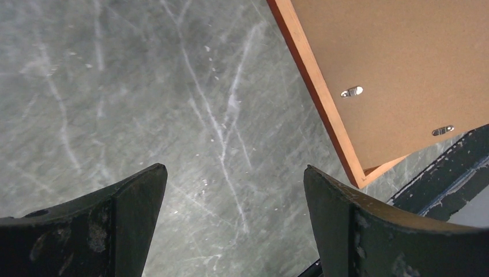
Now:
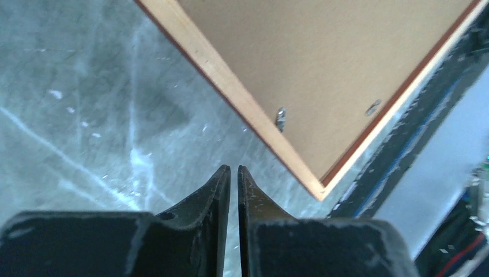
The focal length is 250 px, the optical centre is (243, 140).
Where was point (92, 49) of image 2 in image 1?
[231, 30]
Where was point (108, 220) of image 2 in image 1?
on the gripper
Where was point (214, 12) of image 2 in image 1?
[299, 23]
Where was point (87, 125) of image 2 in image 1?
[214, 70]
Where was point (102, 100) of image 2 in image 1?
[226, 59]
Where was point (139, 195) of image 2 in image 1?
[225, 127]
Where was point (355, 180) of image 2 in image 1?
[392, 198]
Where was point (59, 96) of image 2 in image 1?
[208, 50]
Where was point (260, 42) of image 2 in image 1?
[324, 48]
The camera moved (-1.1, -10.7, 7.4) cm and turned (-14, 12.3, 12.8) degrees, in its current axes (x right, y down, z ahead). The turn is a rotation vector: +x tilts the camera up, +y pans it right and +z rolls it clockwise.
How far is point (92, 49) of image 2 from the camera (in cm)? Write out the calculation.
Match in image 1: (231, 30)
Lens distortion: small
Without the rotation = (231, 30) rotated by (14, -12.3, -12.8) degrees = (132, -48)
Parallax in y = -48 - 49 = -97 px
Pixels from centre = -48 - 140 = -188 px
Depth = (focal length * move down - pixels from centre * move ahead) / parallax = (250 * (-10.7) - (-188) * 7.4) / (-97) = (-2675 - (-1391.2)) / (-97) = -1283.8 / (-97) = 13.2 cm
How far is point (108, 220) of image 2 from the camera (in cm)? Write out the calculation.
Match in image 1: it moves with the camera, so can't triangulate
Depth ≈ 3.3 cm
